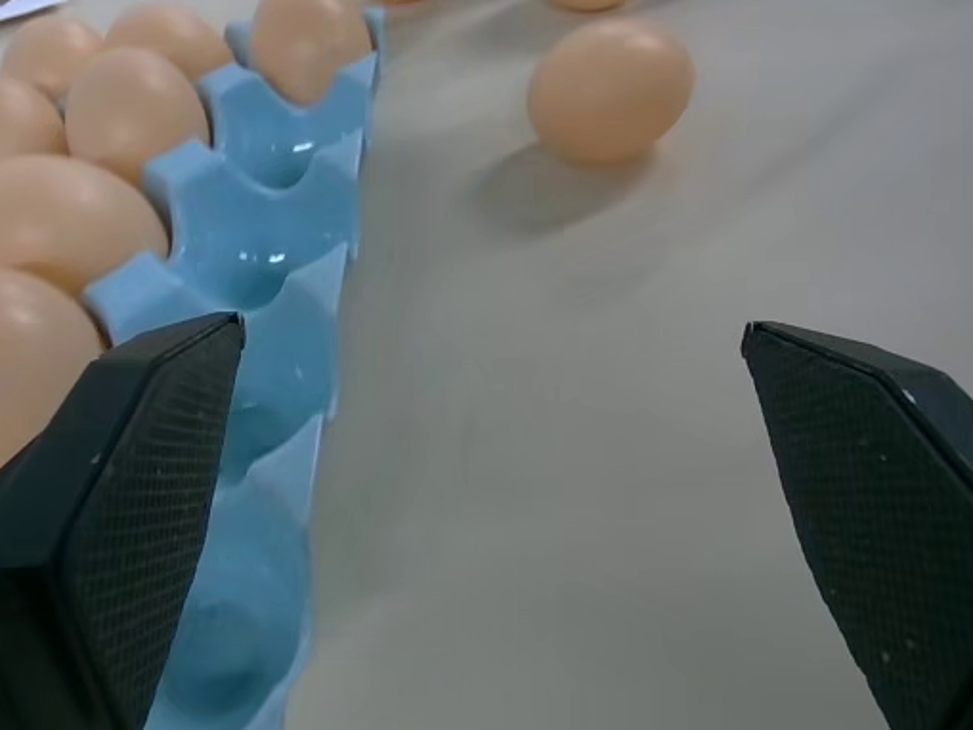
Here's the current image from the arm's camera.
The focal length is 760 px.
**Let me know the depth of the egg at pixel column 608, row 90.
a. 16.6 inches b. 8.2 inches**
b

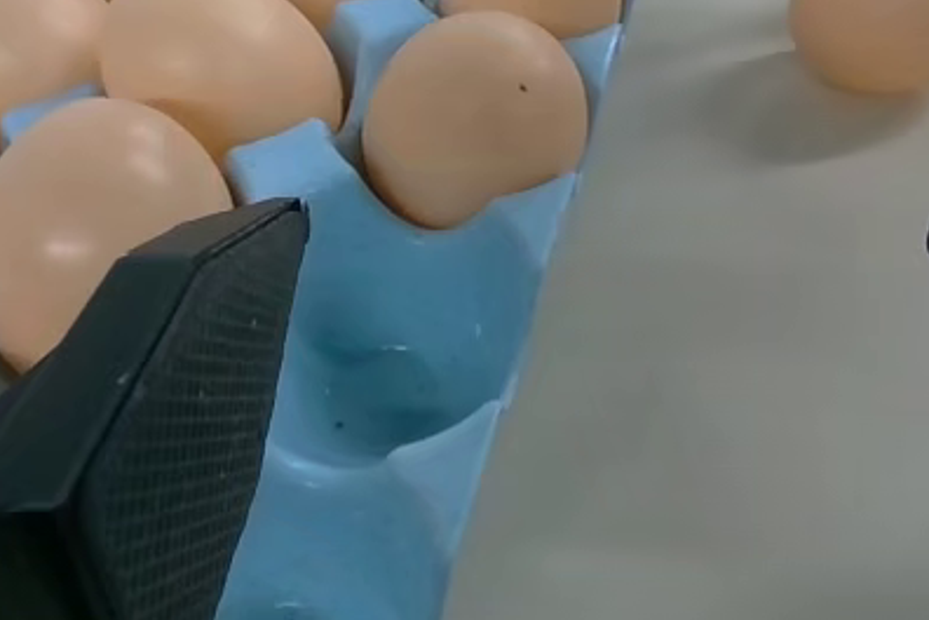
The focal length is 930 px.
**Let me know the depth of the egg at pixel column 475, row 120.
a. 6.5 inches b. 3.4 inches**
a

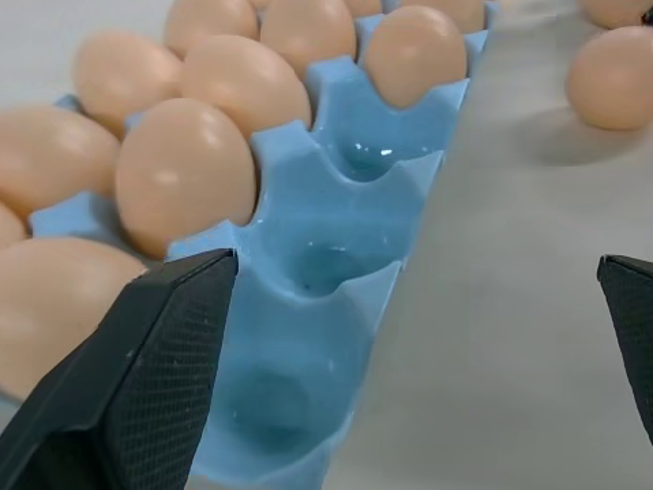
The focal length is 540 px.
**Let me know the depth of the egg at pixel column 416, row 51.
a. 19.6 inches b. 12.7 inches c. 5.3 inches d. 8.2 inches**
d

